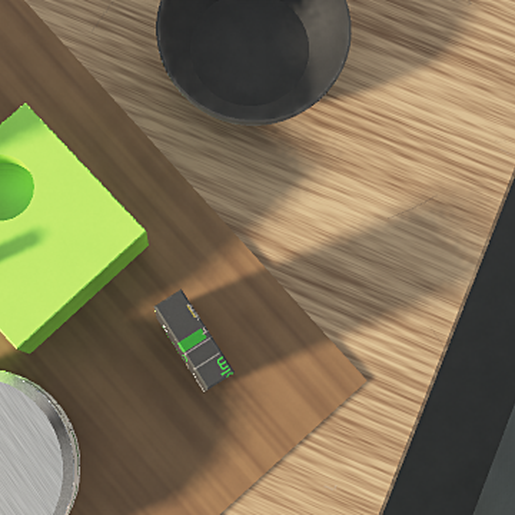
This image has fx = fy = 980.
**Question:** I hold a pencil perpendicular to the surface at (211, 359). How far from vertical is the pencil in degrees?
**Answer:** 0°.

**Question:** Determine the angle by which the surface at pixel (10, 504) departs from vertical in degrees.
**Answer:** 90°.

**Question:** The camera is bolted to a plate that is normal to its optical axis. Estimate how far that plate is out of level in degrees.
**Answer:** 10°.

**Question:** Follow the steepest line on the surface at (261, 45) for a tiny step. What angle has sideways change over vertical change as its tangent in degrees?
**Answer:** 90°.

